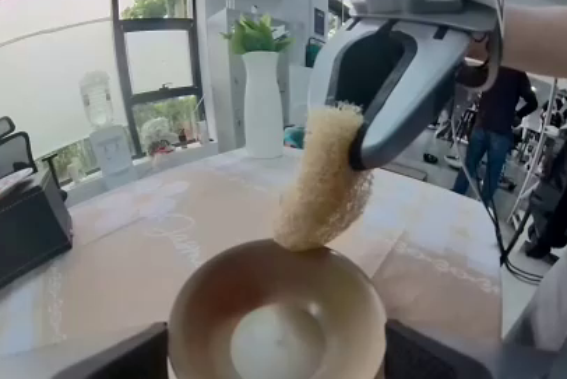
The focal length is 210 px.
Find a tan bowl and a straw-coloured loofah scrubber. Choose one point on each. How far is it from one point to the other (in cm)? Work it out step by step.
Tan bowl: pixel (314, 346), depth ~ 11.5 cm
Straw-coloured loofah scrubber: pixel (327, 199), depth ~ 11.1 cm
Offset in the image plane ~ 8.7 cm
Depth offset = 11.5 - 11.1 = 0.4 cm
Distance = sqrt(offset in the image plane**2 + depth offset**2) = sqrt(8.7**2 + 0.4**2) = 8.7 cm
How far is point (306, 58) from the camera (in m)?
2.514
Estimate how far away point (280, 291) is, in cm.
14.5
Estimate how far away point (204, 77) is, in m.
2.161
